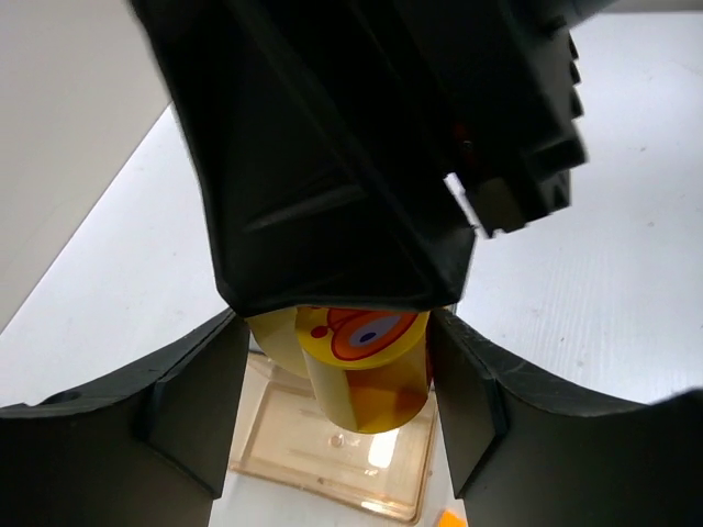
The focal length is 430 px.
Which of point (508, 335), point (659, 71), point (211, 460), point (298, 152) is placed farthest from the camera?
point (659, 71)

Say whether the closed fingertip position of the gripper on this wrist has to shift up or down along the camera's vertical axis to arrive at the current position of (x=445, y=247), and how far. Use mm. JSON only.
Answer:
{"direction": "up", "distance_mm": 20}

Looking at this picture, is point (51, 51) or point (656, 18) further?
point (656, 18)

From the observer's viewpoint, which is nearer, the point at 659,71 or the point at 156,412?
the point at 156,412

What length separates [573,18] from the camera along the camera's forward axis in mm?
60

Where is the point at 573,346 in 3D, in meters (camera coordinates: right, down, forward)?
(0.175, 0.061, 0.340)

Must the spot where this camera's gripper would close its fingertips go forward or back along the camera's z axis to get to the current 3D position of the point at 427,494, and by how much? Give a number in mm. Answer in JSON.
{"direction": "forward", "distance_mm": 161}

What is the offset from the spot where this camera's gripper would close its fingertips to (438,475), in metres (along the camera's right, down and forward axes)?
(0.068, 0.136, 0.166)

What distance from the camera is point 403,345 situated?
10.7 centimetres

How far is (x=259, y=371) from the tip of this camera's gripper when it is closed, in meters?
0.25

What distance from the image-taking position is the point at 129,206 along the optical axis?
1.747 ft

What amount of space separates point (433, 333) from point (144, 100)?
23.79 inches

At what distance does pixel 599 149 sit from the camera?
0.43 metres

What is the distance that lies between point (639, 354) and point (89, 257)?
56.6 cm

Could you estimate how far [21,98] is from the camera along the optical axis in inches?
17.57

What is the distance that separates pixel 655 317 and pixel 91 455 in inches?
15.38

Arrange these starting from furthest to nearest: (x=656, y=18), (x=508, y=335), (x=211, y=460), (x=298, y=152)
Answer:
(x=656, y=18), (x=508, y=335), (x=211, y=460), (x=298, y=152)

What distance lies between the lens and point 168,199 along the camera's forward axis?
0.53 m

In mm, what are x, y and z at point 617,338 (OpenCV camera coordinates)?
(207, 54, 336)

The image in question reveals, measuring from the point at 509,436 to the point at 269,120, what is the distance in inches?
2.67

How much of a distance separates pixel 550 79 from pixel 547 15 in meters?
0.01

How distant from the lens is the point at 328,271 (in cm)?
8.8

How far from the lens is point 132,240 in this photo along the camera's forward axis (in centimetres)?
50.1

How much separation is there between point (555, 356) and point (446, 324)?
25.7cm

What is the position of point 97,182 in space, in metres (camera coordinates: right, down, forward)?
(-0.329, -0.111, 0.545)

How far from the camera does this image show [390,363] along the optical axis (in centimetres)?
10.8
